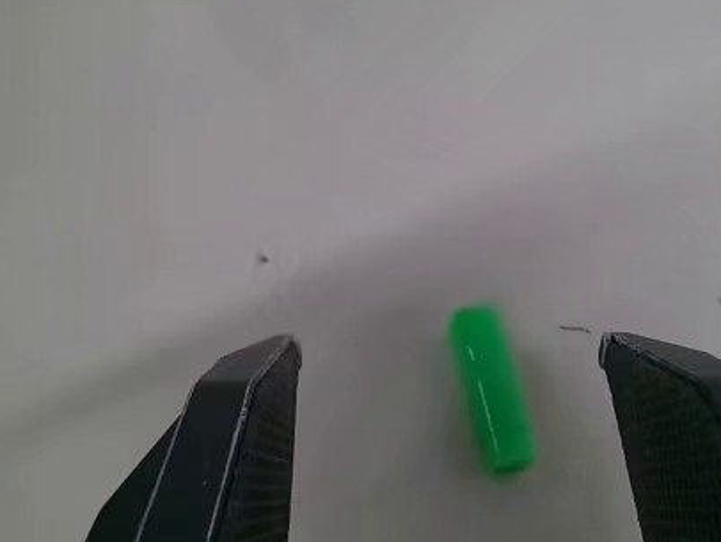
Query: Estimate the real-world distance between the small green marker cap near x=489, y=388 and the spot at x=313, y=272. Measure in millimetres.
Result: about 47 millimetres
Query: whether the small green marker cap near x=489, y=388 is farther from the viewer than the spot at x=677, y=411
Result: yes
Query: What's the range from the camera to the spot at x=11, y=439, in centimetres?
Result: about 12.8 centimetres
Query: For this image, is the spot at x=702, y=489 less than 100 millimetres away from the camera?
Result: yes
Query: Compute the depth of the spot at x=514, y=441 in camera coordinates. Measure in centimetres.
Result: about 11.6 centimetres
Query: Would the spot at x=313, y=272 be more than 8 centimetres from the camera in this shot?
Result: yes
